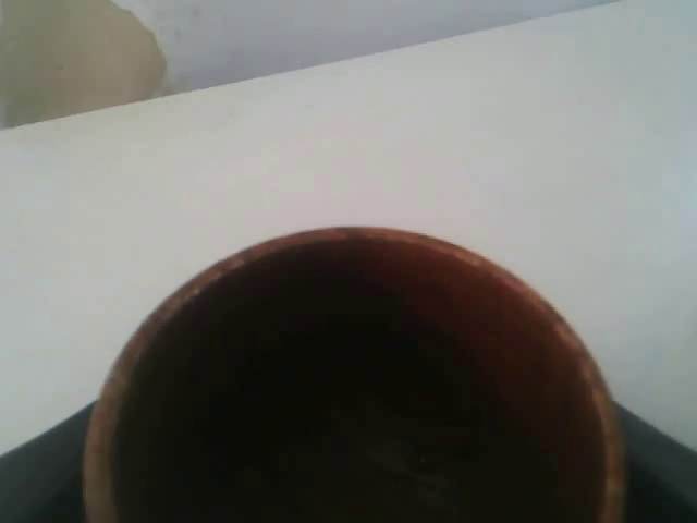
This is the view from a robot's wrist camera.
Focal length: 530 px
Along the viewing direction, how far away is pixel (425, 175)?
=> 319mm
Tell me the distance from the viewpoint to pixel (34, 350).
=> 226mm
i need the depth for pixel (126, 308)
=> 243mm
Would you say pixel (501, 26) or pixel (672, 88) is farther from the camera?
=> pixel (501, 26)
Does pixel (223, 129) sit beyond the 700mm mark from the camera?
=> no
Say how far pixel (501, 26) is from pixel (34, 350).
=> 464mm
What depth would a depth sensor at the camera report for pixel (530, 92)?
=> 396mm
